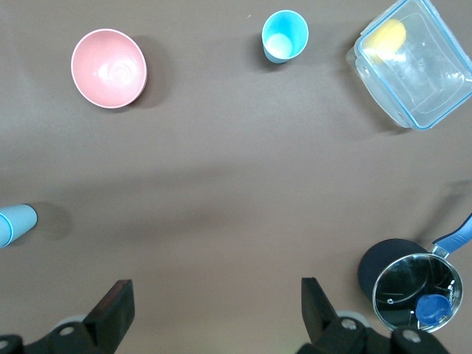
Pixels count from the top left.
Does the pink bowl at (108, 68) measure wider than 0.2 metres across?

no

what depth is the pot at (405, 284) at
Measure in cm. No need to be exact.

Roughly 59 centimetres from the viewpoint.

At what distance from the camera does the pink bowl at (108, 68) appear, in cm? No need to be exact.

Roughly 55 centimetres from the viewpoint.

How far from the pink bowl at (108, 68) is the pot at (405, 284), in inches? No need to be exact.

About 29 inches, straight-line.

